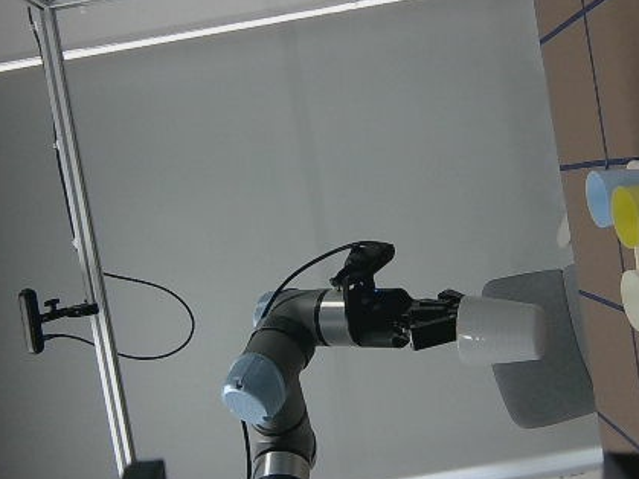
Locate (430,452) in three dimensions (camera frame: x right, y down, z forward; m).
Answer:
(0.398, 0.761, 2.559)

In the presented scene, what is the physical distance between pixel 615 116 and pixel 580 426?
1783 mm

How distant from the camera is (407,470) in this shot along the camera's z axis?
2.570m

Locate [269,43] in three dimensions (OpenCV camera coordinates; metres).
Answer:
(-0.179, -0.698, 2.505)

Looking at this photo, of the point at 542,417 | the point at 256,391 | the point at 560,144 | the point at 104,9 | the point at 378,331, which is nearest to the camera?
the point at 256,391

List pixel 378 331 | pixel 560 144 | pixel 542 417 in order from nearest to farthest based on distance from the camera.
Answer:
pixel 378 331 < pixel 560 144 < pixel 542 417

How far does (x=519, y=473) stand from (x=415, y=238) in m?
0.915

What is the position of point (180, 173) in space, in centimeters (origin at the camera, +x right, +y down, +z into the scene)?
(-50.1, -24.0, 256.0)

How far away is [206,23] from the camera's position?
2497 millimetres

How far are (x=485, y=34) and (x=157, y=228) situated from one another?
53.59 inches

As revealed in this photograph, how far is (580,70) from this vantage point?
3.731ft

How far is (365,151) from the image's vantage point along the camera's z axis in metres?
2.532

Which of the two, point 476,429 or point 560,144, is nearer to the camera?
point 560,144

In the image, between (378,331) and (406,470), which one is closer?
(378,331)

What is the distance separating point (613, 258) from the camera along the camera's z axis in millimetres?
1135

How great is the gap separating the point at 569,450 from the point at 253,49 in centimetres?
181.8

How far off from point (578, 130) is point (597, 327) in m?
0.358

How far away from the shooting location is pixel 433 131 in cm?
251.7

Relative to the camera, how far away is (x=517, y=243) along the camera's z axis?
2.545 m

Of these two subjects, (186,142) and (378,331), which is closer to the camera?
(378,331)

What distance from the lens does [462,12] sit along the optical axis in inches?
97.33

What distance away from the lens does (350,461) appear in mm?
2574

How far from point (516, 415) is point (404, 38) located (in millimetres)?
1327
